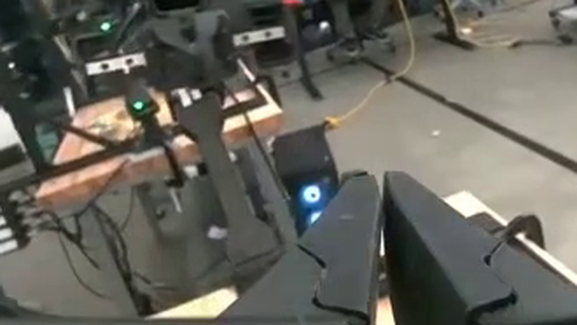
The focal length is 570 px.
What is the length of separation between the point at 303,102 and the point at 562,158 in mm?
2308

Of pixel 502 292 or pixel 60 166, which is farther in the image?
pixel 60 166

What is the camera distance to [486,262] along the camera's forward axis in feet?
0.22

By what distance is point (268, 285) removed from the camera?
0.07 metres

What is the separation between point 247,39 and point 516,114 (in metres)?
3.13

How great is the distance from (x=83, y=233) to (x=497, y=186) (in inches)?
71.70

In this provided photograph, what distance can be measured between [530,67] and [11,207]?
133.71 inches

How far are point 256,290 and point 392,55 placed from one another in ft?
17.02

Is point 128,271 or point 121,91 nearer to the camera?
point 121,91

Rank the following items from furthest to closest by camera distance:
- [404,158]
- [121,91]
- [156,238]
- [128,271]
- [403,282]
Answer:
1. [404,158]
2. [156,238]
3. [128,271]
4. [121,91]
5. [403,282]

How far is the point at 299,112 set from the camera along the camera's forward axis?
4.42 metres

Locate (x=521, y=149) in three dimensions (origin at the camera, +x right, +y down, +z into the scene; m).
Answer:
(1.225, -0.067, 2.911)

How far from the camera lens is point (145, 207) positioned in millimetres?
3072

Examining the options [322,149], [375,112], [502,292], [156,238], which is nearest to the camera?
[502,292]

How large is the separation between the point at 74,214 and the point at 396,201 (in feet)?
6.16

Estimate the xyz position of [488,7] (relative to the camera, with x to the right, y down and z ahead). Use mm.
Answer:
(1995, -1536, 5426)

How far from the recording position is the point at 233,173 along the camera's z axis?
2.722 feet

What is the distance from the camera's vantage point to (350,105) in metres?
4.23

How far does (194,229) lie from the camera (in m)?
2.90

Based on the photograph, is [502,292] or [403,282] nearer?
[502,292]

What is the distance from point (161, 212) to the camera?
10.479 feet

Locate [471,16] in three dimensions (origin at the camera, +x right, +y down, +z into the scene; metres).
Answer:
(1.818, -1.447, 5.442)

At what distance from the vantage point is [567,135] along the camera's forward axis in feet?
9.50
